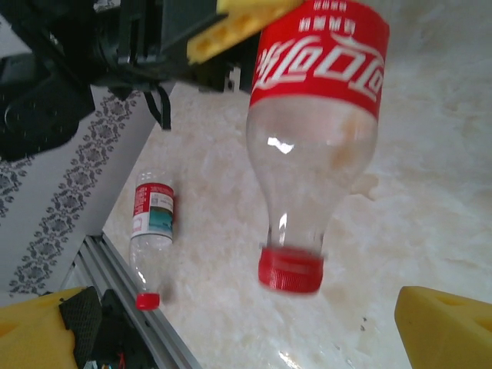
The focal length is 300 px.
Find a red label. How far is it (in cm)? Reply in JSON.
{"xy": [324, 50], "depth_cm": 12.5}
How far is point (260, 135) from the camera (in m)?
0.138
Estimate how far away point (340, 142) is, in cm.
12.8
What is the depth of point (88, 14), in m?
0.208
